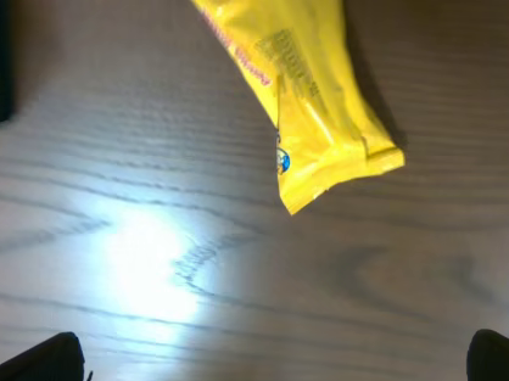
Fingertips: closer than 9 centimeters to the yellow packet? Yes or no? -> no
